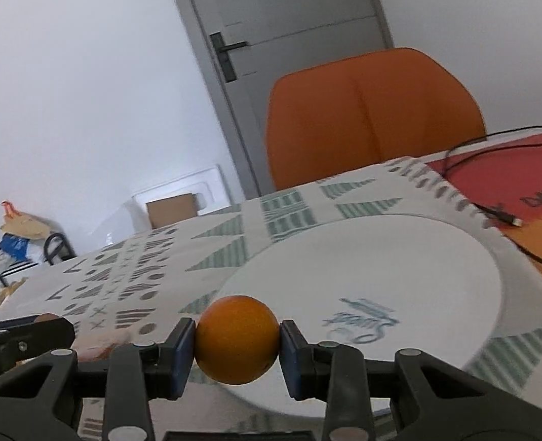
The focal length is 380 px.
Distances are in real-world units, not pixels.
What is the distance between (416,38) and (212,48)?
2.837 ft

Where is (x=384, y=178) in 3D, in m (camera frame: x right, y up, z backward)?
(0.150, 0.056, -0.483)

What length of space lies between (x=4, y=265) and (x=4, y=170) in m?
0.52

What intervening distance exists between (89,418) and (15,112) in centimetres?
191.0

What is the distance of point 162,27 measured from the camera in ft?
4.87

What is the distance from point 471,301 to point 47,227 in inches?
76.86

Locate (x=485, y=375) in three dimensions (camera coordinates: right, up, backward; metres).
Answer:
(0.126, -0.087, -0.181)

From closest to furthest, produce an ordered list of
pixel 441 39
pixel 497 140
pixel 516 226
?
pixel 516 226 < pixel 497 140 < pixel 441 39

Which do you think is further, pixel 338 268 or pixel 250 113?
pixel 250 113

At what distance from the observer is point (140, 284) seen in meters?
0.40

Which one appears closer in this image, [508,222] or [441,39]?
[508,222]

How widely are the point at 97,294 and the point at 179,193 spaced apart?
1360 millimetres

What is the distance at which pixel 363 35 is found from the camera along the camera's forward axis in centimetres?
154.0

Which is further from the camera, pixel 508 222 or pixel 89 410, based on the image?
pixel 508 222

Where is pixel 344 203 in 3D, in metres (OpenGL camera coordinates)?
(0.087, 0.021, -0.444)

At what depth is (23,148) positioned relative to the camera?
1.64 m

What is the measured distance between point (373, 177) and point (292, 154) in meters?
0.26

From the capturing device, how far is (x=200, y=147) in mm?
1707

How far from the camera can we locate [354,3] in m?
1.48

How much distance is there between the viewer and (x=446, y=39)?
43.24 inches

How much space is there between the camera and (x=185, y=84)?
5.229 feet

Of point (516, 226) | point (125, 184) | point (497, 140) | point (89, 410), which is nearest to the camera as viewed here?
point (89, 410)

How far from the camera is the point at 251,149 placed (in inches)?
67.34
